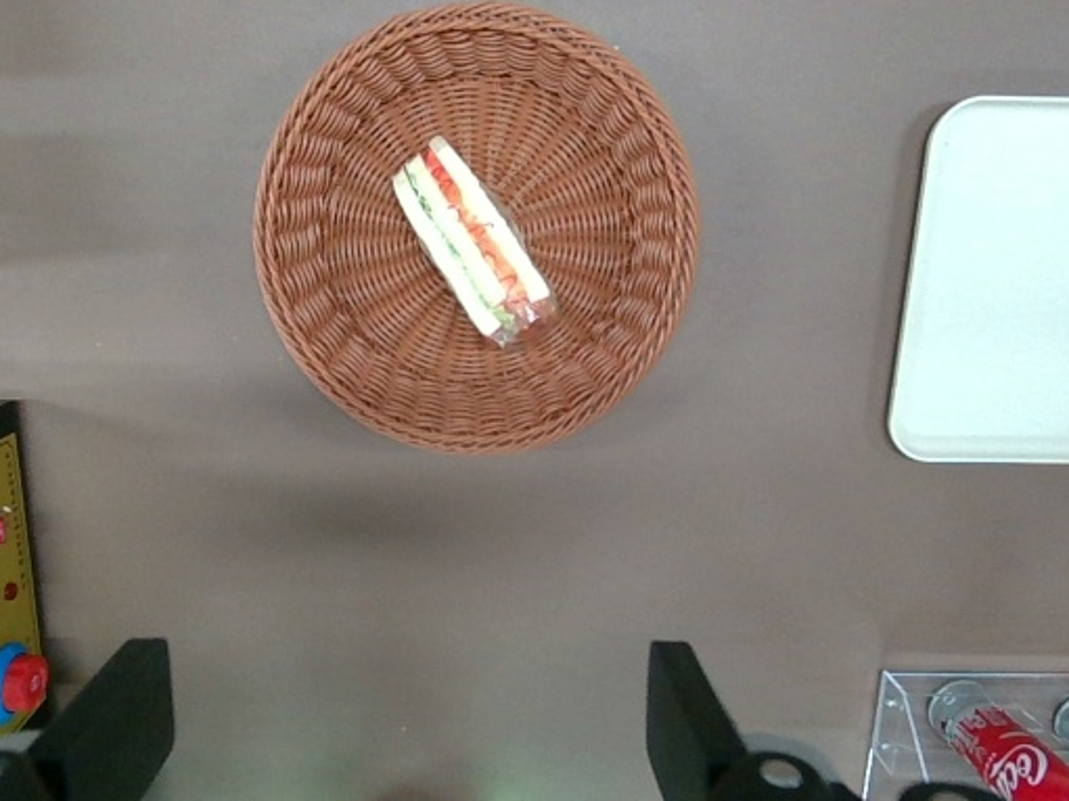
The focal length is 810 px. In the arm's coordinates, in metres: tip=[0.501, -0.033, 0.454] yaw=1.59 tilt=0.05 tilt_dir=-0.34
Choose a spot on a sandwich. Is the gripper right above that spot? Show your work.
Sandwich: at (473, 243)
Where the gripper would land: (466, 339)
Gap right in the image ≈ 0.007 m
Gap up in the image ≈ 0.071 m
Image right, in the arm's axes = (cos(yaw), sin(yaw)) = (cos(1.59), sin(1.59)) = (-0.019, 1.000)
Image up, in the arm's axes = (-sin(yaw), cos(yaw)) = (-1.000, -0.019)
Move = gap right * image right + gap up * image up = 0.007 * (-0.019, 1.000) + 0.071 * (-1.000, -0.019) = (-0.071, 0.006) m
Goal = tip + move = (0.501, -0.033) + (-0.071, 0.006) = (0.430, -0.027) m
Distance to move = sqrt((-0.071)^2 + 0.006^2) = 0.071 m
Lined up (within 0.02 m)? 0.071 >= 0.02, so no
